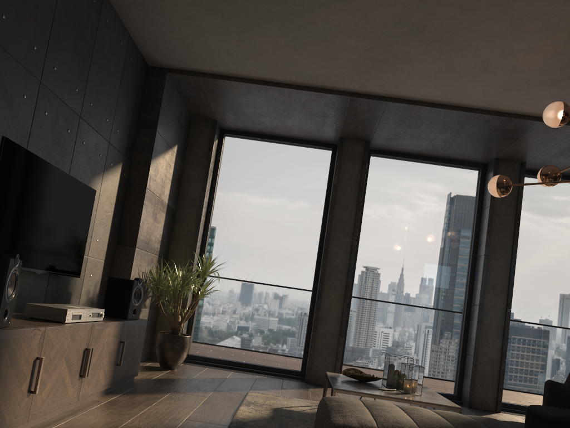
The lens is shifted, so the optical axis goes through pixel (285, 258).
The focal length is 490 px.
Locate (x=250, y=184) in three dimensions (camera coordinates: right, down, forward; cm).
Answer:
(-44, -97, 635)

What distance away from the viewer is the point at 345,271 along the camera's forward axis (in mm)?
5933

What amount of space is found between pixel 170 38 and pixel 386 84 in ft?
6.63

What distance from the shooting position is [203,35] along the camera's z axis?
14.0 ft

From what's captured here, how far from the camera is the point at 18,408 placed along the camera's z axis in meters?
2.46

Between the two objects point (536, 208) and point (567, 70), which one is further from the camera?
point (536, 208)

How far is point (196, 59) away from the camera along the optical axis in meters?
4.73

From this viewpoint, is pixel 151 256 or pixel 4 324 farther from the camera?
pixel 151 256

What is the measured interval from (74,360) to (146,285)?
2171 millimetres

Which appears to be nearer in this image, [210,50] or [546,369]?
[210,50]

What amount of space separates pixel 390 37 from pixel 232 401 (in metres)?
3.21

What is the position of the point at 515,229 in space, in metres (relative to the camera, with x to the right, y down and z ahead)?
(2.77, -0.35, 5.91)

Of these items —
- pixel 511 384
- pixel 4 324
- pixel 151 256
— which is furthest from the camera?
pixel 511 384

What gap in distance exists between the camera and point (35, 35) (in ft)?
9.94

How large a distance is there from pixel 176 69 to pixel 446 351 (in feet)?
14.7

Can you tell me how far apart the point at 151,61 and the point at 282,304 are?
3.13 m

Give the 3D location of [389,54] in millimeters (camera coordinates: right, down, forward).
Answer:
(880, -1715, 4122)

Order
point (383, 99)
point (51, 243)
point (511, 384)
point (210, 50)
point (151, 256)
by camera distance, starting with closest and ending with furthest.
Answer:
point (51, 243) < point (210, 50) < point (383, 99) < point (151, 256) < point (511, 384)

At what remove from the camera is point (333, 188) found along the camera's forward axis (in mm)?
6012

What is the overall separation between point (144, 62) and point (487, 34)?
315 cm

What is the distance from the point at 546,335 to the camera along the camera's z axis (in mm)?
6070

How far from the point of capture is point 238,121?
19.9 feet

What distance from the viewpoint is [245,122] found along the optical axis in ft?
19.9
